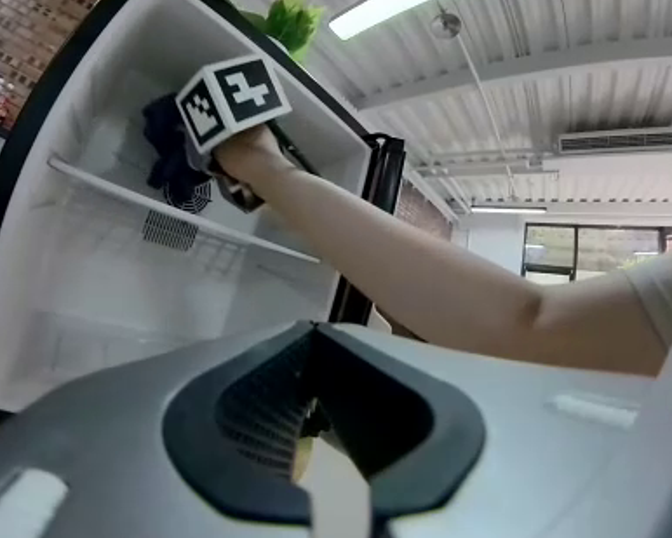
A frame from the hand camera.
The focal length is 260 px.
[INFO] deeper of the surface at (298, 178) and the surface at (490, 114): the surface at (490, 114)
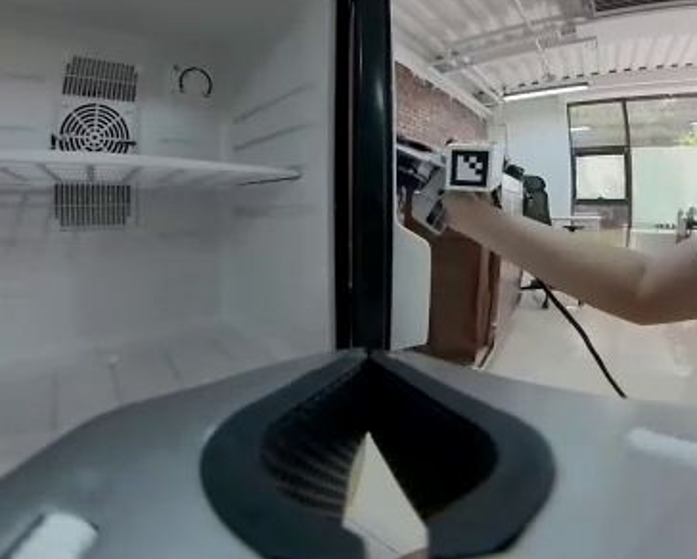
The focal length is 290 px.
[INFO] deeper of the surface at (269, 159) and the surface at (625, 182): the surface at (625, 182)
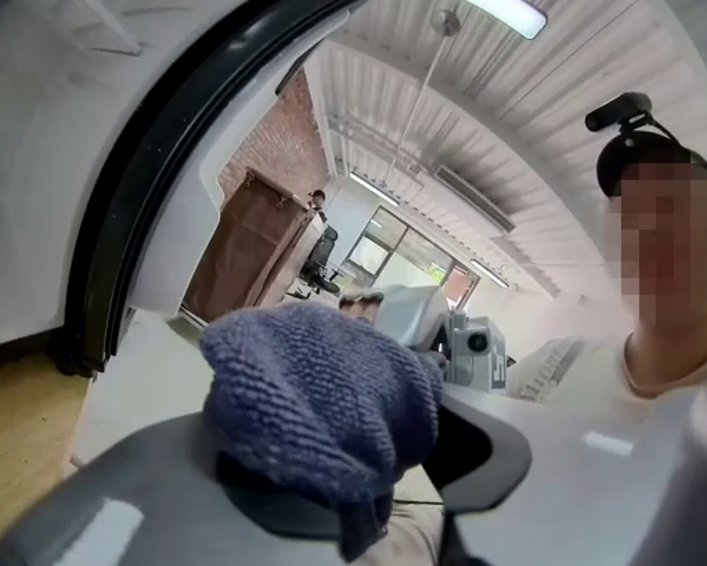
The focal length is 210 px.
[INFO] deeper of the surface at (349, 390) and the surface at (494, 163): the surface at (494, 163)
